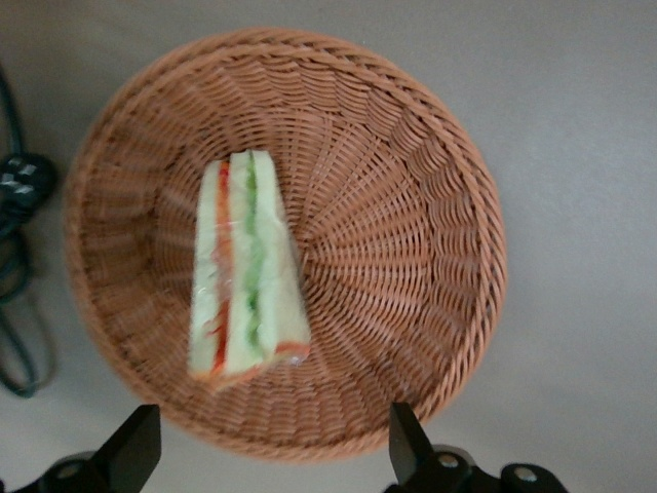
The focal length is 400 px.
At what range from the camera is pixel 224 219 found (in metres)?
0.237

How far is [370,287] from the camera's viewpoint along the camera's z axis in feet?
0.968

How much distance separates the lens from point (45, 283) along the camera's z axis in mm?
340

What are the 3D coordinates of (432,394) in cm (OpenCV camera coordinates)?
(6.8, 9.6, 26.5)

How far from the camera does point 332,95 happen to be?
255 millimetres

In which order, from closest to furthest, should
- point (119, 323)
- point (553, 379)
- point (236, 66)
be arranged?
point (236, 66) → point (119, 323) → point (553, 379)

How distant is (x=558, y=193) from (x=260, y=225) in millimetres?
211

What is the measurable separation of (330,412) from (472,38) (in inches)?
11.08

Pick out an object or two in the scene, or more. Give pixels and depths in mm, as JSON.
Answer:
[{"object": "sandwich", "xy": [244, 273], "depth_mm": 223}, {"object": "basket", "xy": [432, 205], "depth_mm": 278}]

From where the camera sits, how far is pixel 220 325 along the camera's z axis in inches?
8.34

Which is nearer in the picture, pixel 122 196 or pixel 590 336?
pixel 122 196

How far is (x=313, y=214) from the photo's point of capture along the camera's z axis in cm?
28.9

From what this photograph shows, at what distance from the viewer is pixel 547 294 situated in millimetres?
299

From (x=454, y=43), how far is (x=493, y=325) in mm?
189

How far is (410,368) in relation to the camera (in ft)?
0.932

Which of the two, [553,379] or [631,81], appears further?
[553,379]

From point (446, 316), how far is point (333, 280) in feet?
0.278

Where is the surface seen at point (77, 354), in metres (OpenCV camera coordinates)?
(-0.226, 0.092, 0.353)
